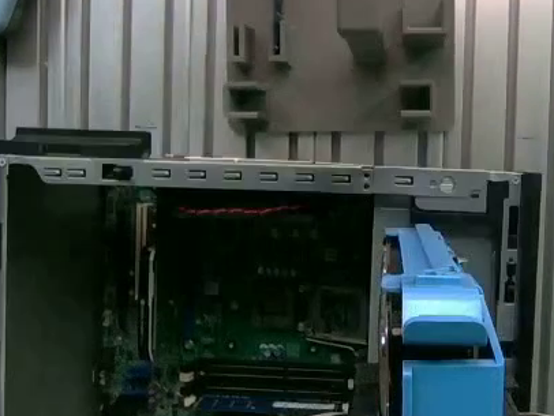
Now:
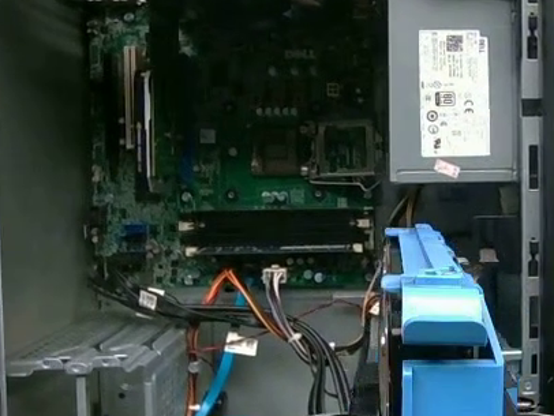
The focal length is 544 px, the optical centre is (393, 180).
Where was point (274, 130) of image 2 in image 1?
[274, 287]
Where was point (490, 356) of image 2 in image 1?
on the gripper
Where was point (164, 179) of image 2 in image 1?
[166, 342]
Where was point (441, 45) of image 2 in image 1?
hidden
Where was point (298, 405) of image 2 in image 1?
out of view
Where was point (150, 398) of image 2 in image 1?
out of view
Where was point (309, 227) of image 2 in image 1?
[301, 383]
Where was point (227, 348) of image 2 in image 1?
out of view
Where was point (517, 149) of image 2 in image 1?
hidden
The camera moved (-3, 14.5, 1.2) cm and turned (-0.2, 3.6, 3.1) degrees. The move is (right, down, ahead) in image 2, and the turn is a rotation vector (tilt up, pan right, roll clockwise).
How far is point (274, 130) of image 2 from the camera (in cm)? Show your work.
Same point in image 1: (274, 287)
Lens distortion: small
Corrected for the turn = (274, 287) rotated by (0.2, -3.6, -3.1) degrees = (244, 294)
Shift in y = 294 - 130 = 164 px
Pixels from centre = 294 - 180 = 114 px
Depth = (focal length * move down - pixels from centre * move ahead) / shift = (544 * 14.5 - 114 * 1.2) / 164 = (7888 - 136.8) / 164 = 7751.2 / 164 = 47.3 cm
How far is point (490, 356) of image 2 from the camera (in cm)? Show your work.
Same point in image 1: it moves with the camera, so can't triangulate
Estimated depth ~ 11.3 cm
